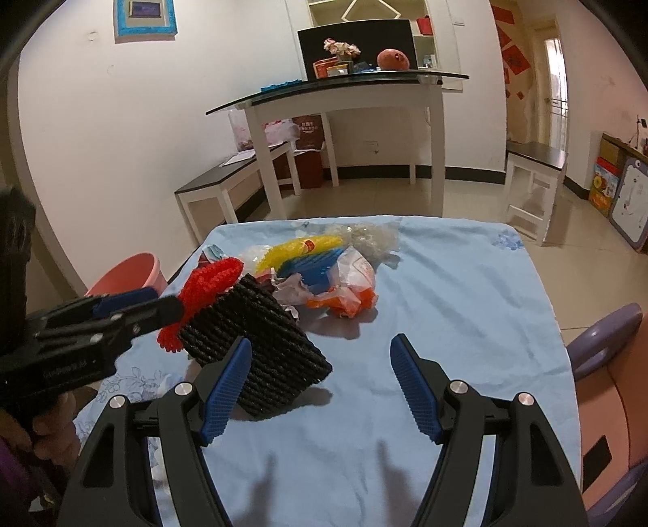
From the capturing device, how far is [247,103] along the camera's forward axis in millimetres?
615

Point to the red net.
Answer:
(207, 292)

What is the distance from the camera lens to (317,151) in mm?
1730

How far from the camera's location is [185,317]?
168mm

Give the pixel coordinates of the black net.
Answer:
[259, 345]

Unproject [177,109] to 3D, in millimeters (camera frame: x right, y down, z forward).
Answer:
(-766, -878, 937)

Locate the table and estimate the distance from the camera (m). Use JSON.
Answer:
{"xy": [466, 308], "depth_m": 0.218}

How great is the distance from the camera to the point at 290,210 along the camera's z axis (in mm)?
1661

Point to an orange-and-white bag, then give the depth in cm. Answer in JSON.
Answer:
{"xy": [348, 292], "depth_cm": 22.5}

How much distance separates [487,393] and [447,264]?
0.162 m

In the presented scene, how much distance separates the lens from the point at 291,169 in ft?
5.778

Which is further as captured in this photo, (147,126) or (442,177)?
(147,126)

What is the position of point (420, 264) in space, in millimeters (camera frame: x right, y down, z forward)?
(118, -12, 283)

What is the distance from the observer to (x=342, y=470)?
133 mm

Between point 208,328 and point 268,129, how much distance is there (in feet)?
5.932

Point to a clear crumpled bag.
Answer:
(375,239)

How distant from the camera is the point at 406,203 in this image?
1487mm

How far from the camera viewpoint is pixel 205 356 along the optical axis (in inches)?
6.38

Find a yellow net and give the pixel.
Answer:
(300, 249)

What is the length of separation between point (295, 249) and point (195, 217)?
121.6cm

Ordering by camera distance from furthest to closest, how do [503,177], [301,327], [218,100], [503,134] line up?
[503,177] → [503,134] → [218,100] → [301,327]

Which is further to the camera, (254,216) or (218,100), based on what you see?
(254,216)

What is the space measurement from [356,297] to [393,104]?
675 millimetres
